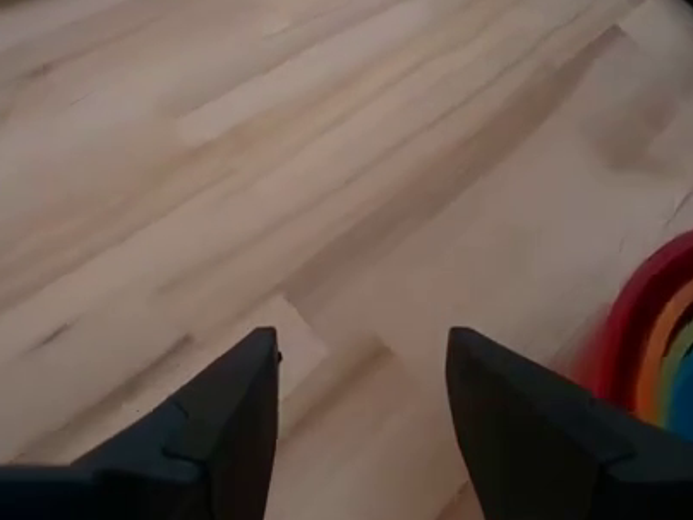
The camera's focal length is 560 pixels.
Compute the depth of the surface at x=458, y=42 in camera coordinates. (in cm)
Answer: 43.7 cm
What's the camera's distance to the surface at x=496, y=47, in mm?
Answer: 450 mm
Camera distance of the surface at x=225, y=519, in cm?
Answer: 6.6 cm
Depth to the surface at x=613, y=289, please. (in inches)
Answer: 14.7 in
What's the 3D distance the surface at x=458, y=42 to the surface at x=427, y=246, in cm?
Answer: 19.2 cm
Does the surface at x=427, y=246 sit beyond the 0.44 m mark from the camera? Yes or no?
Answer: no
